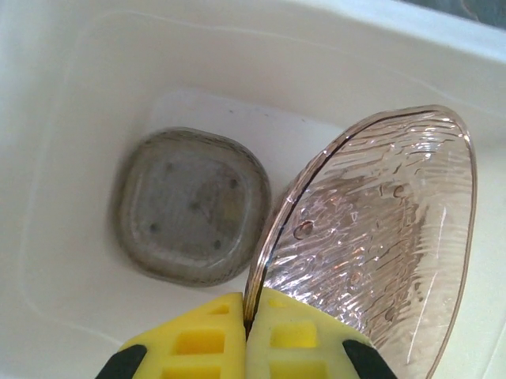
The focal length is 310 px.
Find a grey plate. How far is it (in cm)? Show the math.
Location: (194, 195)
Endpoints: (167, 279), (215, 135)
Span in pixels = √((215 − 167)² + (279 − 135)²) = 152 px
True span ≈ 15.8 cm
Depth = focal length × true span ÷ span in pixels = 310 × 15.8 ÷ 152 = 32.2 cm
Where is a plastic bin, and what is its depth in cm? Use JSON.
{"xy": [100, 65], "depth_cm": 21.5}
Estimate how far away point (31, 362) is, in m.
0.17
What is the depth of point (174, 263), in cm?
32.4
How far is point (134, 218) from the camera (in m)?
0.32
